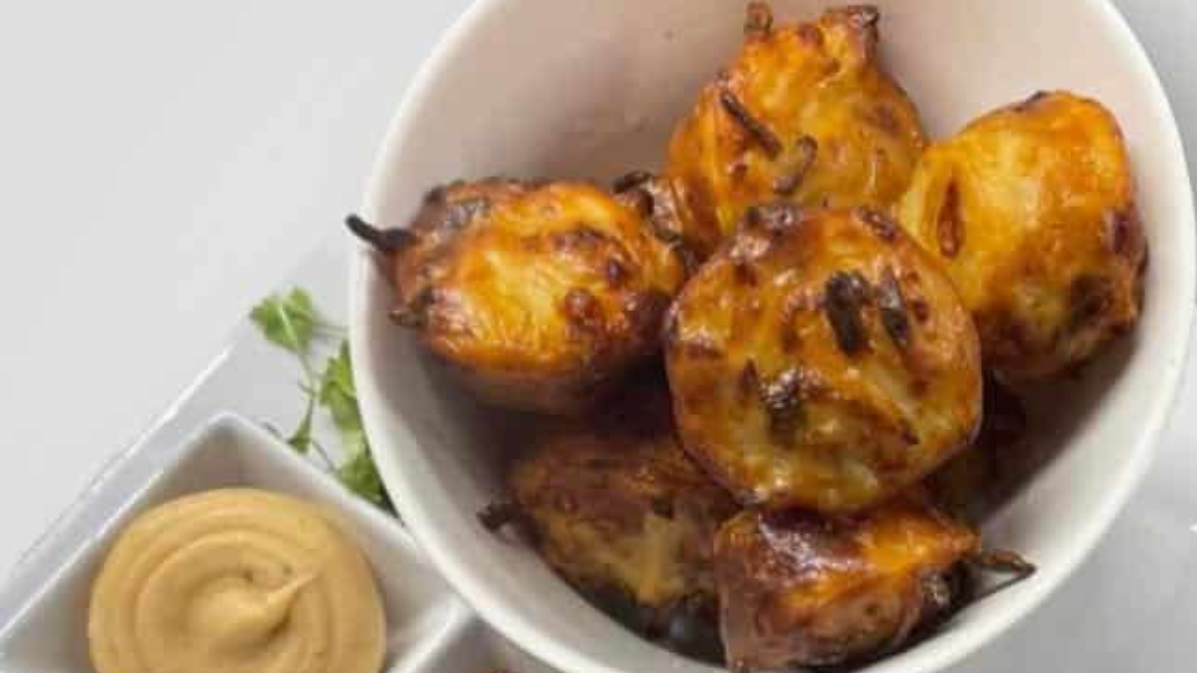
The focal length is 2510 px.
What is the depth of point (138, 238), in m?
0.529
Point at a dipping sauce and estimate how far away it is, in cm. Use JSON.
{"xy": [236, 625], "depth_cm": 43.7}
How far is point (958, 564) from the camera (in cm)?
34.5
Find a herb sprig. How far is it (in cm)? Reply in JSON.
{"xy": [324, 389], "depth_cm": 47.3}
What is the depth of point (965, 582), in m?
0.350
